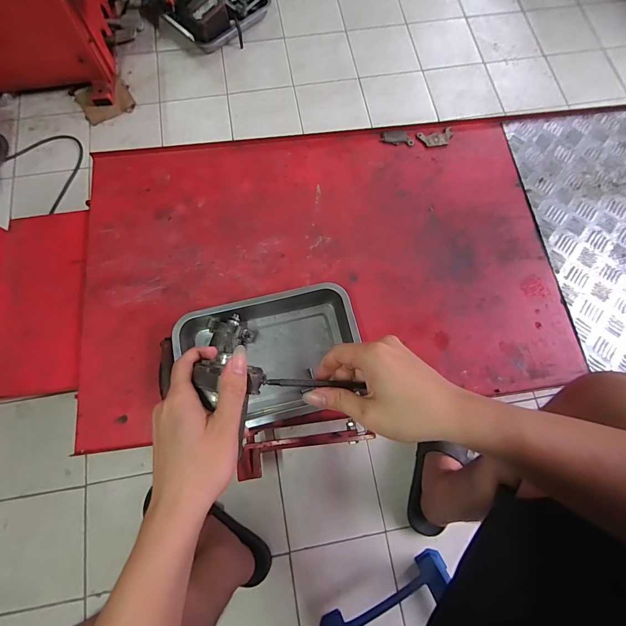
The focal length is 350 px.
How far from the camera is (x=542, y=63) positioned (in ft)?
3.51

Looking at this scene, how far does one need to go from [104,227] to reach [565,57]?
4.531 feet

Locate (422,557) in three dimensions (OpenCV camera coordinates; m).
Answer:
(0.222, 0.492, 0.711)

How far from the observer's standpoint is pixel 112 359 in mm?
631

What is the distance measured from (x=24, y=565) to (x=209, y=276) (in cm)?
69.9

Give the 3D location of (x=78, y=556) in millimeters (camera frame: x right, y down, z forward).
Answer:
(-468, 487, 706)

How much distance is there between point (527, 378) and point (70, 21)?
4.207ft

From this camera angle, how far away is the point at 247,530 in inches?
27.86

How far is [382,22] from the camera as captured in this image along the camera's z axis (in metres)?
1.11

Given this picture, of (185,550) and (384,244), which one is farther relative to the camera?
(384,244)

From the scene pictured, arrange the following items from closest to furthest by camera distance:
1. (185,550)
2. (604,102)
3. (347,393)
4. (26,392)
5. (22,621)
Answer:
(185,550) < (347,393) < (26,392) < (22,621) < (604,102)

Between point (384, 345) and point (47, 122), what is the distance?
3.915 ft

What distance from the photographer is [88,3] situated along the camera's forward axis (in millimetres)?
874

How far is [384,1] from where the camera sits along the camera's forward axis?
1126mm

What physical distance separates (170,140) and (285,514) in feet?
3.27

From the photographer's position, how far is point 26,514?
73.8 centimetres

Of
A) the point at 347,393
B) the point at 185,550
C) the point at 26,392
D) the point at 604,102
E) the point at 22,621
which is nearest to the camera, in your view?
the point at 185,550

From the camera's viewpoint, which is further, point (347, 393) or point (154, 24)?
point (154, 24)

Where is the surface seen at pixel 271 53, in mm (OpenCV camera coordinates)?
(-127, -785, 1067)

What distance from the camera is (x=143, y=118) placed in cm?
99.4

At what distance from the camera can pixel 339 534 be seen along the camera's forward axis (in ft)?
2.42

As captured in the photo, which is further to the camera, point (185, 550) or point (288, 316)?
point (288, 316)

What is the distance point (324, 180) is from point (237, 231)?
8.41 inches
